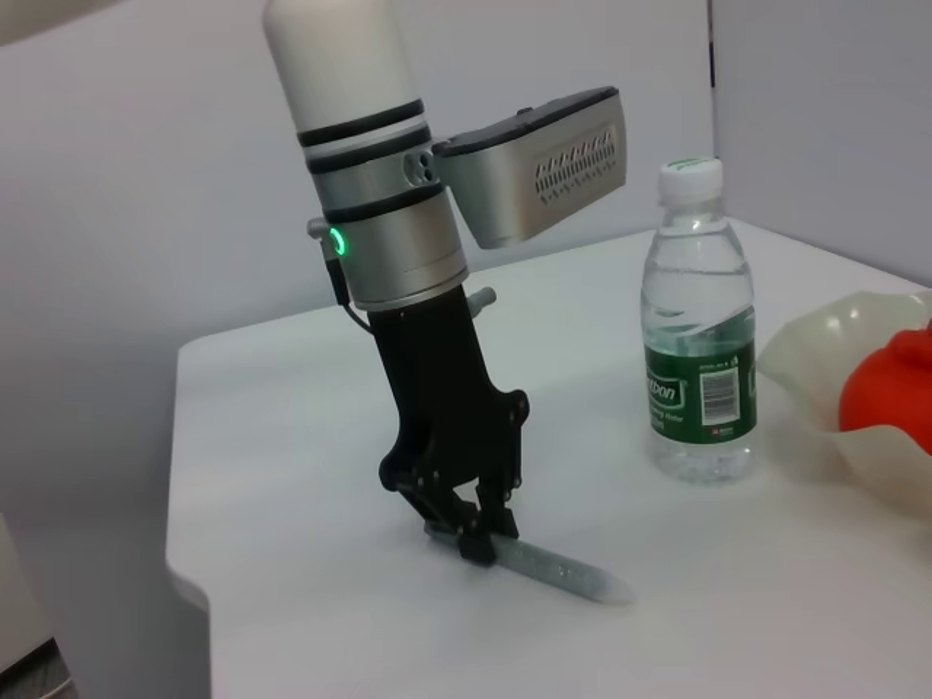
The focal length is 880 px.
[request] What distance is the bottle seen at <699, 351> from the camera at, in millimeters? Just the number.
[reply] 465
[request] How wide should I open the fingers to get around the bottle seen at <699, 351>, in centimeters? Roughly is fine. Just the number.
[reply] 6
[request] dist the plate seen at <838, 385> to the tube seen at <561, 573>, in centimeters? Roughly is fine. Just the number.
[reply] 22
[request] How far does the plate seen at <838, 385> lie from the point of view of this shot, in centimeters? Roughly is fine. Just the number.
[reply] 53
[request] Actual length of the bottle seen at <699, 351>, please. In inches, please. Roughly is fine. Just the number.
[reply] 7
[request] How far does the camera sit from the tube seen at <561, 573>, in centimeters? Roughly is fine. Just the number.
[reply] 43
